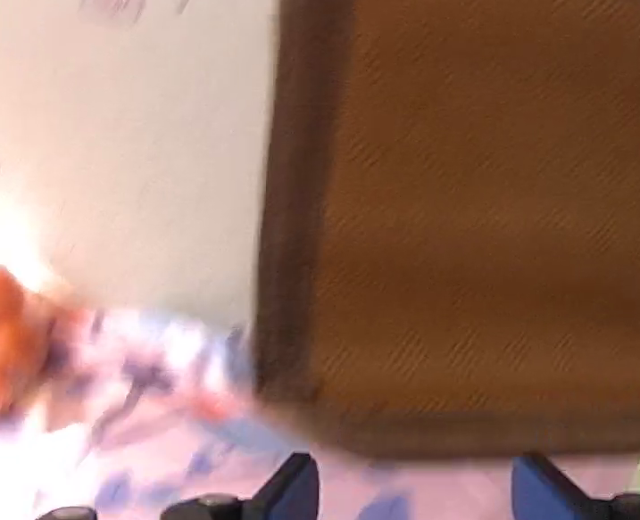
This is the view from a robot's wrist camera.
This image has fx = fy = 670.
What's the distance from my viewpoint to the spot at (471, 343)? (Unit: cm)
about 43.9 centimeters
What is the distance between the camera and the spot at (121, 179)? (Unit: cm)
about 38.1 centimeters
In this photo, does the spot at (139, 83) lie less than 50 centimeters from the point the shot was taken from?
yes
Tell me how far into the scene the spot at (350, 222) sits, measured from the camera. (Unit: cm)
about 40.1 centimeters
Give me the direct distance from the spot at (137, 261) to the spot at (471, 343). (Unit: cm)
about 22.6 centimeters
I'd like the distance from the camera to the spot at (286, 189). (Unit: cm)
about 38.9 centimeters
